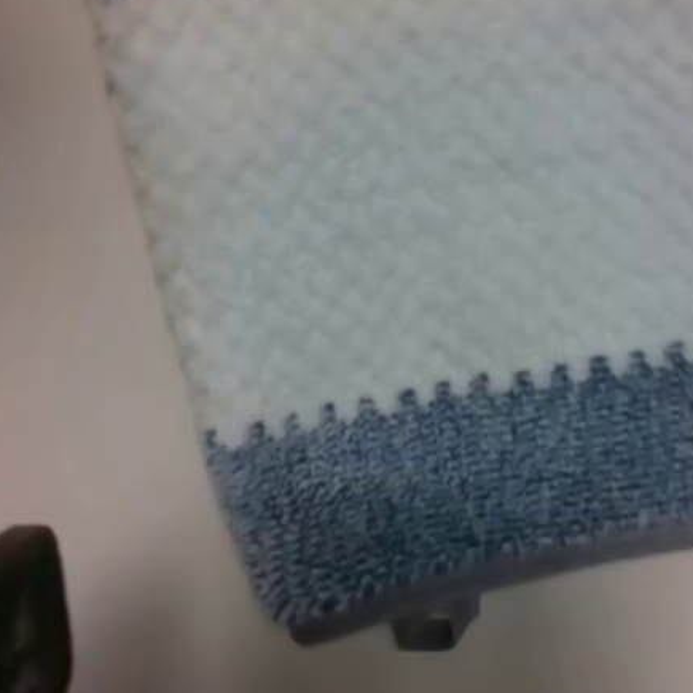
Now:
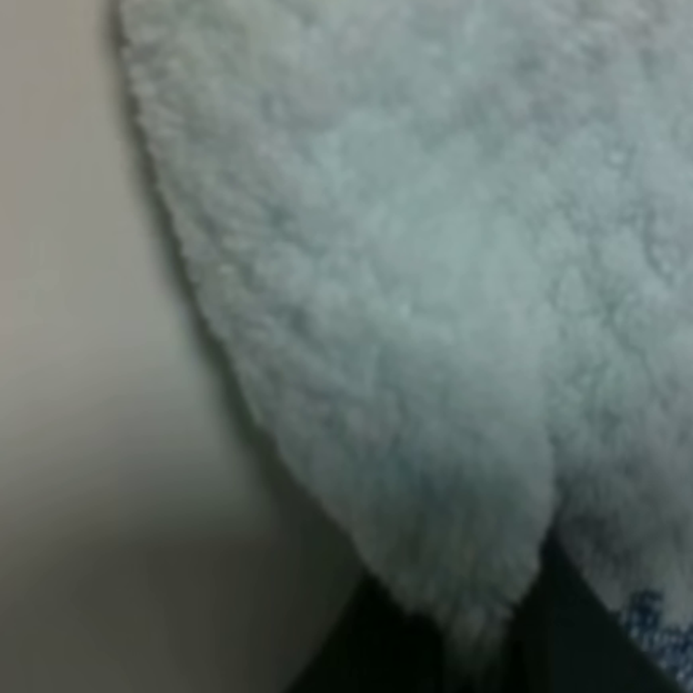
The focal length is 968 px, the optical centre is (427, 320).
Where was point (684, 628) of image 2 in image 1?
[430, 403]
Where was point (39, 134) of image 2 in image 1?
[46, 219]
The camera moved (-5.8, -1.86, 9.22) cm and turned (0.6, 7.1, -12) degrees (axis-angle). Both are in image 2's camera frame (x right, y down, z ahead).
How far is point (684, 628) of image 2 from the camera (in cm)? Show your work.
Match in image 1: (430, 403)
Lens distortion: small
With the camera's turn undone = (430, 403) rotated by (-0.6, -7.1, 12) degrees = (292, 400)
Parallax in x = 292 - 684 = -392 px
Pixels from centre = 292 - 427 = -135 px
Depth = (focal length * move right - pixels from centre * move ahead) / parallax = (968 * (-5.8) - (-135) * 9.22) / (-392) = (-5614.4 - (-1244.7)) / (-392) = -4369.7 / (-392) = 11.1 cm
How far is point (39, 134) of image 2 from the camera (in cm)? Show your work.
Match in image 1: (46, 219)
Lens distortion: small
With the camera's turn undone = (46, 219) rotated by (-0.6, -7.1, 12) degrees = (-68, 129)
Parallax in x = -68 - 39 = -107 px
Pixels from centre = -68 - 427 = -495 px
Depth = (focal length * move right - pixels from centre * move ahead) / parallax = (968 * (-5.8) - (-495) * 9.22) / (-107) = (-5614.4 - (-4563.9)) / (-107) = -1050.5 / (-107) = 9.8 cm
